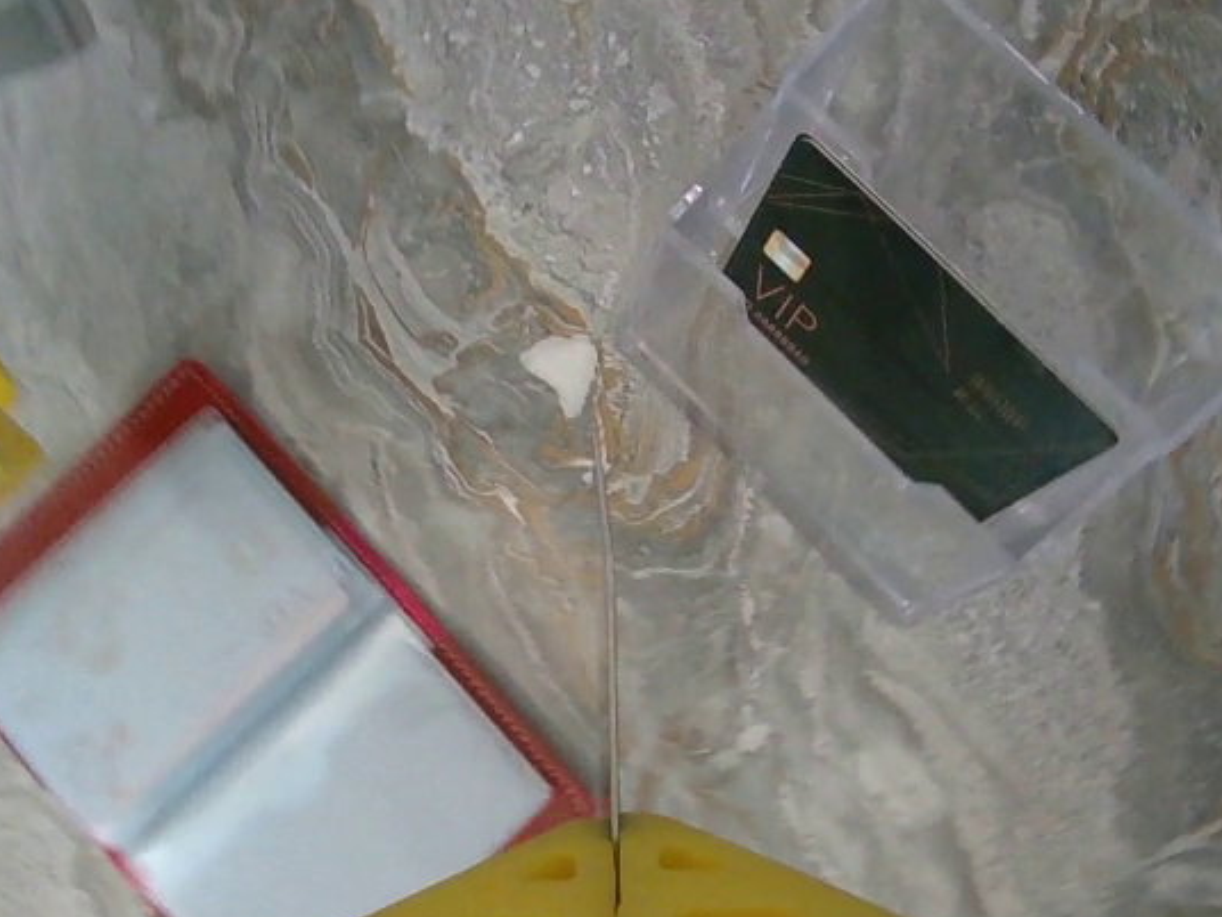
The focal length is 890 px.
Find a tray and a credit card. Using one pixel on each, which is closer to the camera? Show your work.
Tray: pixel (1152, 229), depth ≈ 22.3 cm
Credit card: pixel (906, 331), depth ≈ 18.4 cm
Comparison: 18.4 < 22.3
Closer: credit card
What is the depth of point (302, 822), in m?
0.221
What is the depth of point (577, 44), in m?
0.238
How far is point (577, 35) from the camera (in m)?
0.238
